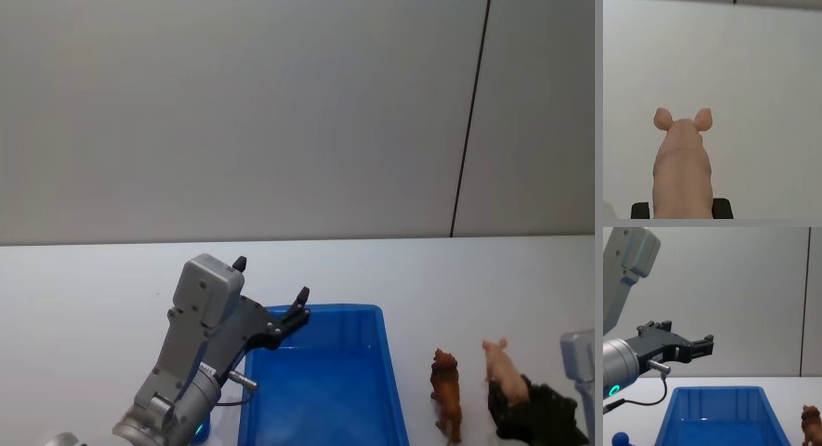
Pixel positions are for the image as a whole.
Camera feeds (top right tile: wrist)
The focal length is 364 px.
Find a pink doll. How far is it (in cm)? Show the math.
Pixel: (681, 172)
Edge pixels: (653, 196), (713, 197)
Size in the image = sqrt((713 - 653)^2 + (197 - 196)^2) = 60 px
Physical size: about 2.7 cm
Depth = focal length * physical size / size in the image = 364 * 2.7 / 60 = 16.4 cm
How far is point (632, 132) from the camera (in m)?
0.305
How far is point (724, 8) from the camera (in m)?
0.475
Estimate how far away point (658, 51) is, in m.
0.399
